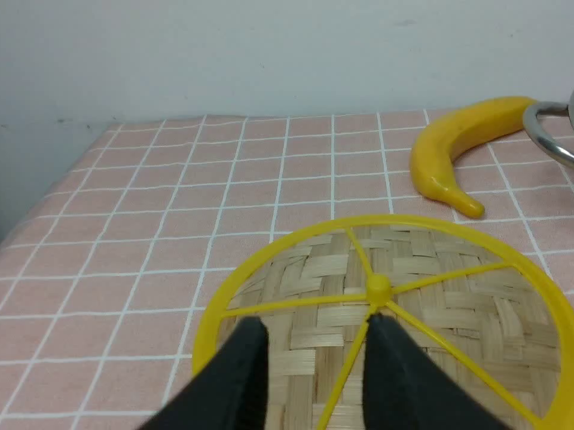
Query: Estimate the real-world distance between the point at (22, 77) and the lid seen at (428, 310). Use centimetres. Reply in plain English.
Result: Approximately 51.5cm.
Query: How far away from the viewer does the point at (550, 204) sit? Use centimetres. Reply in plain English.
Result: About 40.5cm.
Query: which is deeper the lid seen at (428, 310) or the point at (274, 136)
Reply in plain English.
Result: The farther one is the point at (274, 136).
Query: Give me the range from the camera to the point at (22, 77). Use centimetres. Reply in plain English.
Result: Somewhere near 59.9cm.
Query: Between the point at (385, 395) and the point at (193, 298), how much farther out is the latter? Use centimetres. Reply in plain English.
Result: 27.6cm more distance.
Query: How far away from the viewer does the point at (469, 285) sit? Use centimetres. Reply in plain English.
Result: It's roughly 31.2cm from the lens.
